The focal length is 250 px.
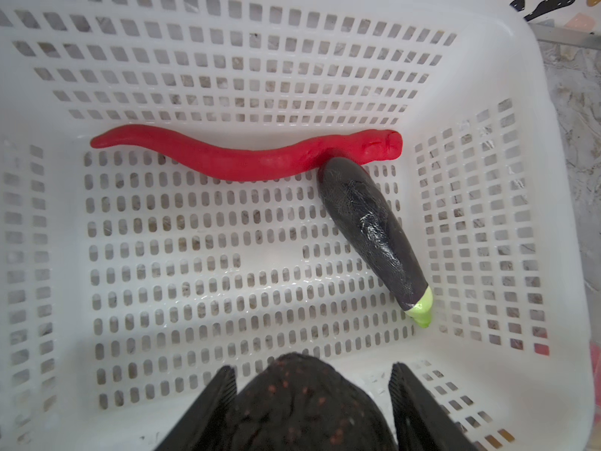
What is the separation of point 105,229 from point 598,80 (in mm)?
593

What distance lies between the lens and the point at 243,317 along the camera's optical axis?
0.201 meters

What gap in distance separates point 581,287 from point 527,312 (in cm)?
3.2

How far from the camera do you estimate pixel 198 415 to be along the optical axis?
2.57 inches

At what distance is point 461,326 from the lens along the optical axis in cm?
20.4

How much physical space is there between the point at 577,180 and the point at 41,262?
0.528m

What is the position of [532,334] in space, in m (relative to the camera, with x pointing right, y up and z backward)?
(0.158, -0.069, -0.162)

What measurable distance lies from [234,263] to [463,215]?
192 mm

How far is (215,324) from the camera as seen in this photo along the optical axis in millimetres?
200

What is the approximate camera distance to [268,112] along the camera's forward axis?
20.5 centimetres

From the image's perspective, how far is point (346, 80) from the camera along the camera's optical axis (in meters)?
0.188

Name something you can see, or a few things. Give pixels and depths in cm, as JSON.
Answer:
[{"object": "long red chili", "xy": [244, 160], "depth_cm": 19.5}, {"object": "dark eggplant", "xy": [369, 230], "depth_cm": 18.9}, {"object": "white basket", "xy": [565, 218], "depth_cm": 15.1}]

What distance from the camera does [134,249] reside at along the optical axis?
18.9 centimetres

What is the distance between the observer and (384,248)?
19.1 centimetres

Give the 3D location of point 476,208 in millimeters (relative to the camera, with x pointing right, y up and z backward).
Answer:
(140, 12, -196)

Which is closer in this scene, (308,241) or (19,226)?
(19,226)

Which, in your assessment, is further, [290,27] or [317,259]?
[317,259]
